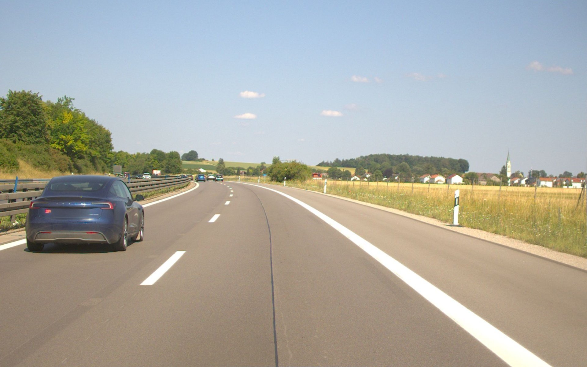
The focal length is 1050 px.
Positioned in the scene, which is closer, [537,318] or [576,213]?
[537,318]

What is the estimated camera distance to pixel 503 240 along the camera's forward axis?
23826 millimetres

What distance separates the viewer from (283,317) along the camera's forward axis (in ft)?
36.1

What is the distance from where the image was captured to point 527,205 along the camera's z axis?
33973 mm

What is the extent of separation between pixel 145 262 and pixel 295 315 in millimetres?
6806

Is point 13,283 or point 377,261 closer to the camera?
point 13,283

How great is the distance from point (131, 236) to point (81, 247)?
3.14m

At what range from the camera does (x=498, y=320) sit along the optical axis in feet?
35.2

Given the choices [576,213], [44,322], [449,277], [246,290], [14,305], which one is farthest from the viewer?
[576,213]

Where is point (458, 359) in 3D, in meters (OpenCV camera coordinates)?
(1.35, 1.45, 8.50)

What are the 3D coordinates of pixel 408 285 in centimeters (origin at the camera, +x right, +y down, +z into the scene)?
(159, 142, 1425)

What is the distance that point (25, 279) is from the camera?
14691mm

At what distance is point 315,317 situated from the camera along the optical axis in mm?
11004

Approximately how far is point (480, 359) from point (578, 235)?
1769 centimetres

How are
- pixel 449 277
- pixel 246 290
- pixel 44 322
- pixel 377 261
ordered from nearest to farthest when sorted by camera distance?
1. pixel 44 322
2. pixel 246 290
3. pixel 449 277
4. pixel 377 261

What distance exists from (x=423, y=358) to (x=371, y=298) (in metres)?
4.20

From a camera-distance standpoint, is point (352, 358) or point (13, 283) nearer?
point (352, 358)

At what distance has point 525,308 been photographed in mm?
11803

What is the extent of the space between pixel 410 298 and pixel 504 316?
5.78 feet

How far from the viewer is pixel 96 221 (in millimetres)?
17033

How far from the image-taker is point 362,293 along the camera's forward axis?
13160mm

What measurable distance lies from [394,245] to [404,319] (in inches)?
415

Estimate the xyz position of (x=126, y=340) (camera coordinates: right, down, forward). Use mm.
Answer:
(-1488, 1442, 9443)
